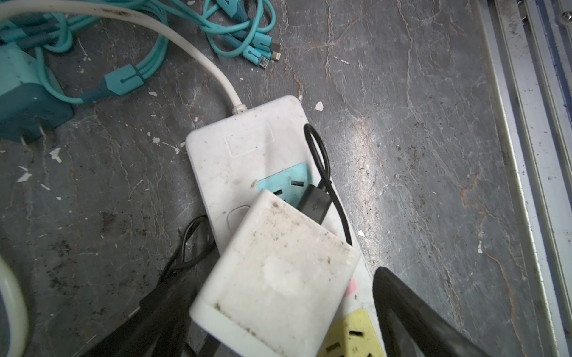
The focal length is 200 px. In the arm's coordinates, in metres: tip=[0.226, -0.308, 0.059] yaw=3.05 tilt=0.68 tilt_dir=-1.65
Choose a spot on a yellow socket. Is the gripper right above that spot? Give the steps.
Yellow socket: at (352, 335)
Going straight down, the gripper lands at: (284, 284)
Gap right in the picture ~ 0.037 m
Gap up in the picture ~ -0.032 m
Picture right, in the arm's axes = (cos(yaw), sin(yaw)) = (cos(3.05), sin(3.05)) = (-0.996, 0.091)
Picture up, in the arm's axes = (-sin(yaw), cos(yaw)) = (-0.091, -0.996)
Move = gap right * picture right + gap up * picture up = 0.037 * (-0.996, 0.091) + (-0.032) * (-0.091, -0.996) = (-0.034, 0.035) m
Target = tip + move = (0.226, -0.308) + (-0.034, 0.035) = (0.192, -0.273) m
Distance to move = sqrt((-0.034)**2 + 0.035**2) = 0.049 m
Lined up (within 0.02 m)? 0.049 >= 0.02, so no
